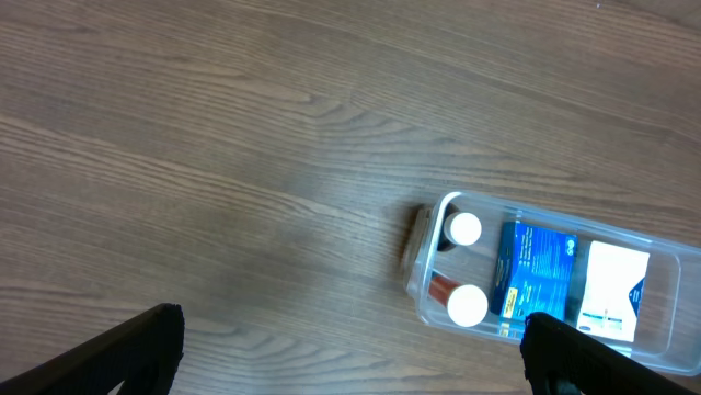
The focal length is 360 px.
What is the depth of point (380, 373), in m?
0.419
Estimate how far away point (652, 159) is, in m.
0.481
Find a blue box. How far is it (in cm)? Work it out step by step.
Position in the image: (537, 248)
Endpoints: (527, 315), (541, 228)
Size in the image = sqrt((541 - 527)**2 + (315 - 228)**2) = 88 px
True size ~ 10.2 cm
Depth = focal length * true size / size in the image = 360 * 10.2 / 88 = 41.7 cm
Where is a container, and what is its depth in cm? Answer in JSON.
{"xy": [665, 346], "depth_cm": 46.9}
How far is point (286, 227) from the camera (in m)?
0.412
